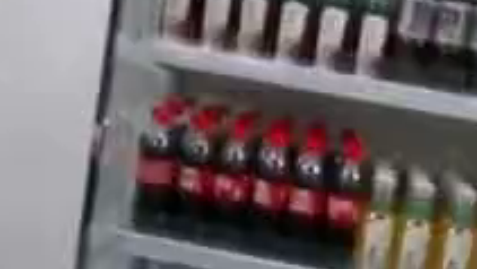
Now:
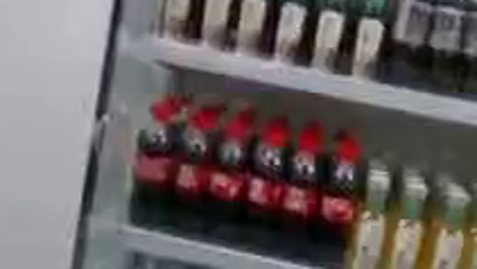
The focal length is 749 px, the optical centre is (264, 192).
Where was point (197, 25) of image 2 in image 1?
[198, 26]
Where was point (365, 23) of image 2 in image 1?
[368, 20]
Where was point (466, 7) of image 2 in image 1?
[472, 2]
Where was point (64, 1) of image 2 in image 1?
[62, 5]
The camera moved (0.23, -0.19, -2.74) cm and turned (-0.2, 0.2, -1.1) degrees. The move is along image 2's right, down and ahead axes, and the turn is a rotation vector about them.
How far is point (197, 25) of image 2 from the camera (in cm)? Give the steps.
Same point in image 1: (198, 26)
Lens distortion: small
With the camera's turn undone = (198, 26) rotated by (0.2, -0.2, 1.1) degrees = (199, 22)
Disparity in y = 22 - 25 = -3 px, too small to triangulate
Depth by eye ~ 141.1 cm
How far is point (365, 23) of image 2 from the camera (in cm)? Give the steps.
Same point in image 1: (368, 20)
Lens distortion: small
With the camera's turn undone = (368, 20) rotated by (0.2, -0.2, 1.1) degrees = (369, 19)
Disparity in x = 369 - 365 = 4 px, too small to triangulate
Depth by eye ~ 137.0 cm
